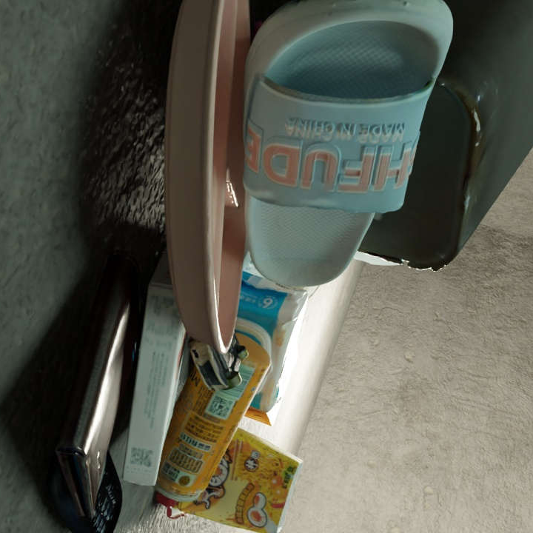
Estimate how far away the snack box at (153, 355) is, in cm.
48.2
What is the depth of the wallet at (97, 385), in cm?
38.1
